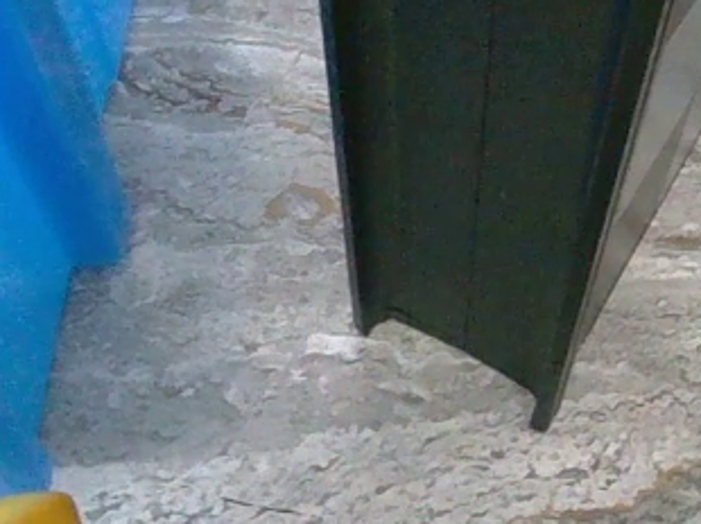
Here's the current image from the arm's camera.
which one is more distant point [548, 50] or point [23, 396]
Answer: Between point [548, 50] and point [23, 396], the more distant from the lens is point [23, 396].
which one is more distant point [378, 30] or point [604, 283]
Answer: Between point [378, 30] and point [604, 283], the more distant from the lens is point [604, 283].
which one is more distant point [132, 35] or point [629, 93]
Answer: Between point [132, 35] and point [629, 93], the more distant from the lens is point [132, 35].
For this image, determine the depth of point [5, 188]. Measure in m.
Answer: The estimated depth of point [5, 188] from the camera is 0.148 m.
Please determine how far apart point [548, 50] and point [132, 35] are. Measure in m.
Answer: Point [132, 35] lies at a distance from point [548, 50] of about 0.160 m.
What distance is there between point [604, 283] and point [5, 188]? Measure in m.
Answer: The distance from point [604, 283] to point [5, 188] is 0.102 m.
